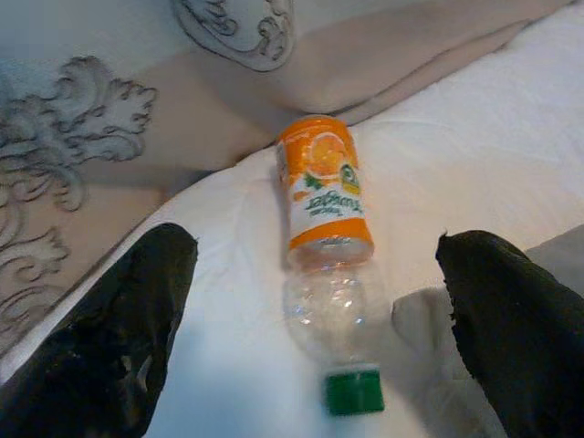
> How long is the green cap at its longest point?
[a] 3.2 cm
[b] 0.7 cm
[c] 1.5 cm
a
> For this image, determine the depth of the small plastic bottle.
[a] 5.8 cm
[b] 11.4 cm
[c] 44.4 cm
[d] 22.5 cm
d
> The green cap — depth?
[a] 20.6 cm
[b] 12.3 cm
a
